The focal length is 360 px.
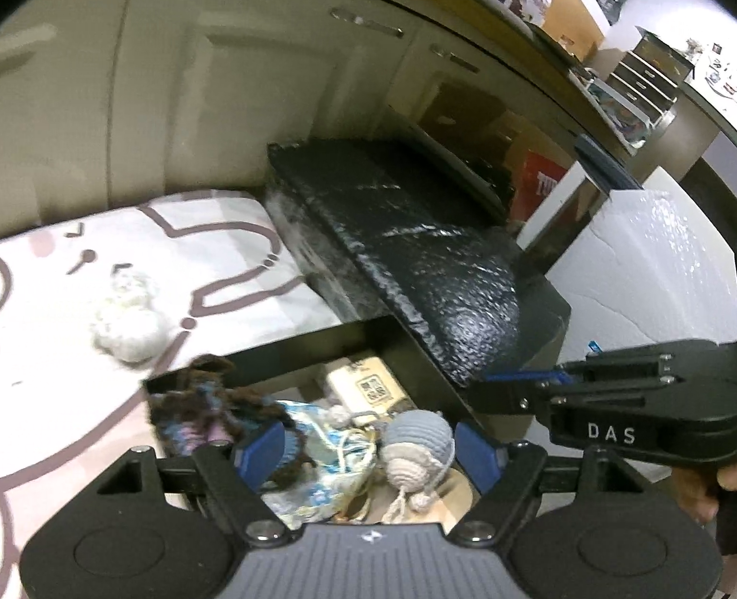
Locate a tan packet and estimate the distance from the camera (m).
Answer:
[366, 383], 0.280 m

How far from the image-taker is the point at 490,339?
0.305 meters

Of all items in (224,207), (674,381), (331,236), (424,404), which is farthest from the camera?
(224,207)

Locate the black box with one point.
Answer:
(323, 342)

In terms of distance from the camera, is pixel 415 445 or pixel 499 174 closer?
pixel 415 445

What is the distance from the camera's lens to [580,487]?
6.7cm

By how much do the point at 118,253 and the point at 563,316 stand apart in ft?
1.635

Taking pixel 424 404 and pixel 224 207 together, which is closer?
pixel 424 404

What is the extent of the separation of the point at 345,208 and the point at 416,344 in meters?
0.160

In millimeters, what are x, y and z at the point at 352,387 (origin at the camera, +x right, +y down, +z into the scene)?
(-13, 68, 272)

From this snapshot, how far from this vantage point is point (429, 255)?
0.343m

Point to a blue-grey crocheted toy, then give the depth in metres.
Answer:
(416, 447), 0.215 metres

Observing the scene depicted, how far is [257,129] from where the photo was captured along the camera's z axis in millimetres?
391

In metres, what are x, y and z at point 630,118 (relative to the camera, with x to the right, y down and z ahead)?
(1.194, -0.887, 1.163)

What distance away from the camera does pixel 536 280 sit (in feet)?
1.318

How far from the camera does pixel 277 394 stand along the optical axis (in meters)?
0.269

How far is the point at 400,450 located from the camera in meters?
0.217

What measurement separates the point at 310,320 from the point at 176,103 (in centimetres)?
28.0

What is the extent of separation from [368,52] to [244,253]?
299 millimetres

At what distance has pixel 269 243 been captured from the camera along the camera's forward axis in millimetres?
395
